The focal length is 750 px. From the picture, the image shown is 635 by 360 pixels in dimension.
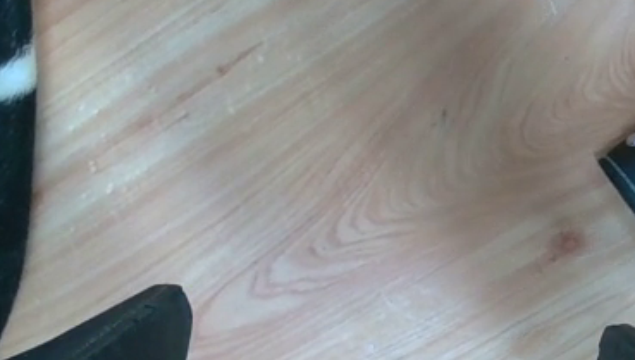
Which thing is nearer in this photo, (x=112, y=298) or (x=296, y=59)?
(x=296, y=59)

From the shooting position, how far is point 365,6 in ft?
0.96

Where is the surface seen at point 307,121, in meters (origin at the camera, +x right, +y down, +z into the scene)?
(-0.003, -0.023, 0.302)

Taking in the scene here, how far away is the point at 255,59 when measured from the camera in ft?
0.98

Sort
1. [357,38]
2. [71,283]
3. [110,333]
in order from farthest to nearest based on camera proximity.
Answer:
[71,283], [357,38], [110,333]

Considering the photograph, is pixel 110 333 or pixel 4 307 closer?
pixel 110 333

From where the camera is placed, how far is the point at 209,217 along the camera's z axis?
0.31 meters

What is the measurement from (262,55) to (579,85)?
0.415ft

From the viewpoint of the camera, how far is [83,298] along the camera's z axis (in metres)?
0.32

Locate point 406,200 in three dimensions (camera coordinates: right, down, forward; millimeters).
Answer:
(38, 9, 306)

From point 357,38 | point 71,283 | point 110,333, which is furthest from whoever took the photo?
point 71,283

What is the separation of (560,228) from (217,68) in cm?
15.4

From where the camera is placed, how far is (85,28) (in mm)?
299

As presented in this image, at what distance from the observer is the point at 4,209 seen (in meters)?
0.29

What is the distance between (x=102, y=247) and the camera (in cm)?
31.5

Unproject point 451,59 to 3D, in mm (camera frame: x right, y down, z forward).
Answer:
(54, -47, 294)

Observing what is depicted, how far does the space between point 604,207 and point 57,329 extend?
23.8 cm

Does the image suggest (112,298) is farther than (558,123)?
Yes

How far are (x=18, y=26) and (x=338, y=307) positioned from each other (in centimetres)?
16.3

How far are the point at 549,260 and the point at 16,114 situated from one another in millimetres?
218

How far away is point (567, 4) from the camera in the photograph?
0.946 ft

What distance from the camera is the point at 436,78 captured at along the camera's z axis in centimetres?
29.6

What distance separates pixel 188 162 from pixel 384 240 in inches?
3.38
